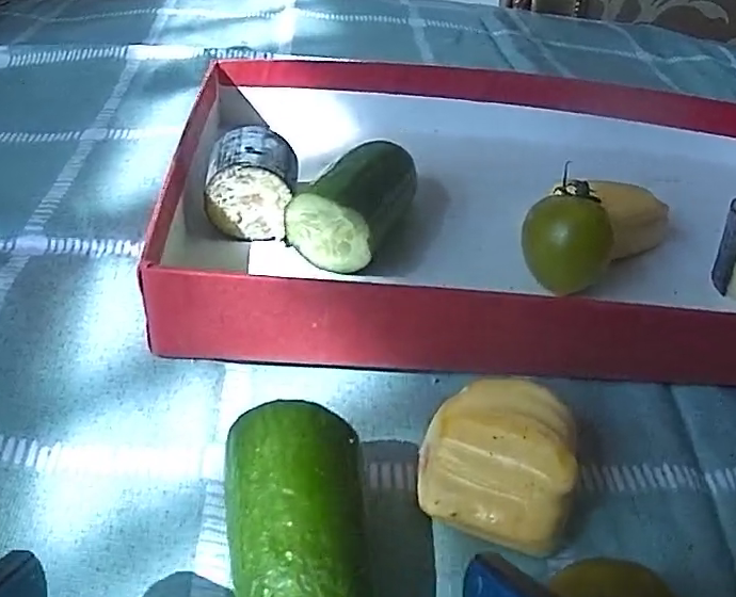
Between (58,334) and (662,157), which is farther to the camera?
(662,157)

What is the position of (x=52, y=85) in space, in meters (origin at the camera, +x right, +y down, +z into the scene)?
(-0.177, -0.126, 0.420)

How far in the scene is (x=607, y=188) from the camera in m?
0.306

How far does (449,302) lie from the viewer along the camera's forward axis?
230 mm

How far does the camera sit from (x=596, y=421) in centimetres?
24.0

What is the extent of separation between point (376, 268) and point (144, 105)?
0.617 ft

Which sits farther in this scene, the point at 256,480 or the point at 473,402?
the point at 473,402

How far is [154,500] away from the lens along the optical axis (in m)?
0.198

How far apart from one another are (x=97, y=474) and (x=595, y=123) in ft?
1.000

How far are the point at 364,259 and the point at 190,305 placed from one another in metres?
0.072

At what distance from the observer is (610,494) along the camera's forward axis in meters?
0.216

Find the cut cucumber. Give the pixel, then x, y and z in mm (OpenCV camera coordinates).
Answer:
(299,545), at (-14, 51, 158)

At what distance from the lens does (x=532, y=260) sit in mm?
281

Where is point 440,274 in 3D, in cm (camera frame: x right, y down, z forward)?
(2.6, -0.9, 29.0)

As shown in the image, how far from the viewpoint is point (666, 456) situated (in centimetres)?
23.1

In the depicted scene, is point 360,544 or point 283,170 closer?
point 360,544

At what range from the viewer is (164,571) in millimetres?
181

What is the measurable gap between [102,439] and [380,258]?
126 millimetres
